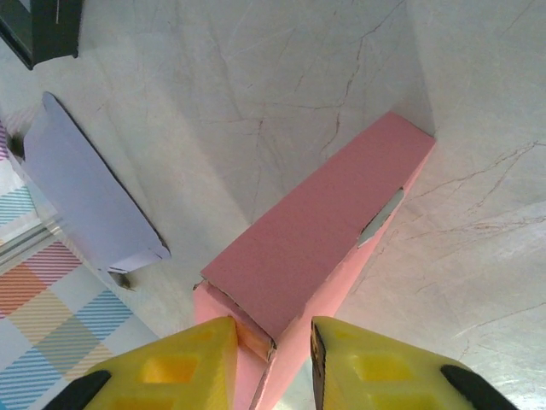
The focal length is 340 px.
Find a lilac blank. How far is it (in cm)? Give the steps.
Location: (86, 197)
Opposite edges: (32, 123), (138, 267)
Size in pixels = sqrt((138 - 32)**2 + (267 - 123)**2) = 179 px
Actual size ~ 23.3 cm
Distance from the camera = focal length * actual size / size in pixels = 340 * 23.3 / 179 = 44.3 cm
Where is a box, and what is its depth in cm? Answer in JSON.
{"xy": [316, 231], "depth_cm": 11.1}
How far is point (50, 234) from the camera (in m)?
0.788
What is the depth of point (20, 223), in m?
0.728
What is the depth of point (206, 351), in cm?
7.1
